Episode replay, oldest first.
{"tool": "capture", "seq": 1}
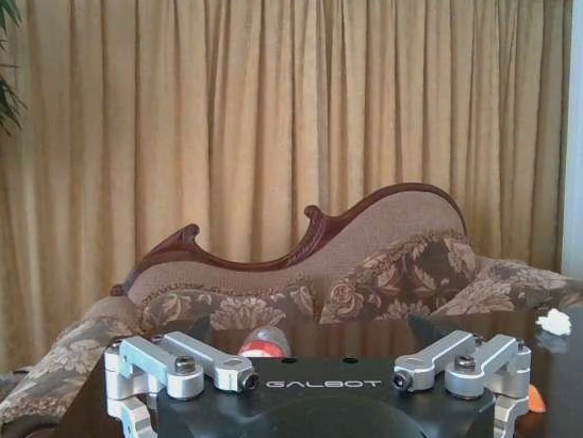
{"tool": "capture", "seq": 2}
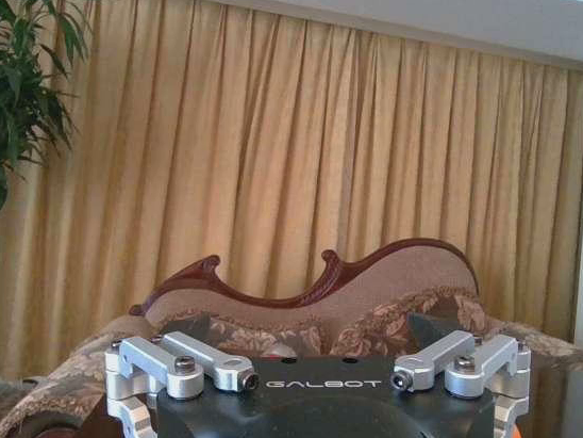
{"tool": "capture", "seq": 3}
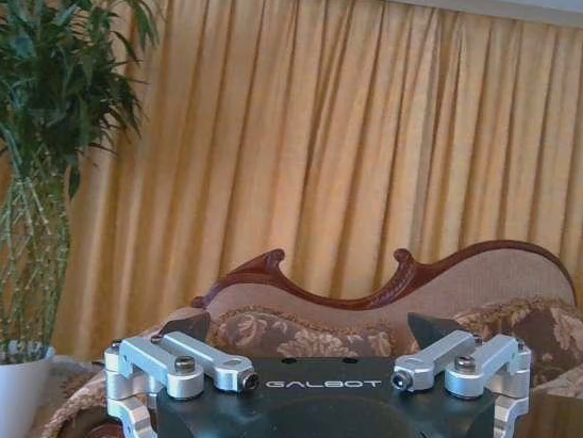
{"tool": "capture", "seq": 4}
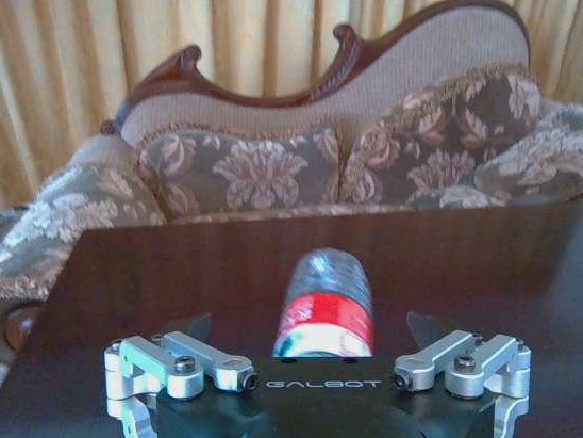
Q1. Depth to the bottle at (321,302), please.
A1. 28 cm

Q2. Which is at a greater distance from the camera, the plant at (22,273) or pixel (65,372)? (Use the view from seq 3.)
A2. pixel (65,372)

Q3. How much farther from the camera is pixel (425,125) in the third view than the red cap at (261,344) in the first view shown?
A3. 189 cm

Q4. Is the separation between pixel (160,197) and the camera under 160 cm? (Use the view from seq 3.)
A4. no

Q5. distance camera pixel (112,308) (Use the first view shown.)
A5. 162 cm

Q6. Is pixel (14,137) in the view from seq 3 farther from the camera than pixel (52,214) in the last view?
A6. yes

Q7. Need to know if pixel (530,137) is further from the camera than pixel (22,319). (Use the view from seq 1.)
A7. yes

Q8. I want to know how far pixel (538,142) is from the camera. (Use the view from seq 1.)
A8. 285 cm

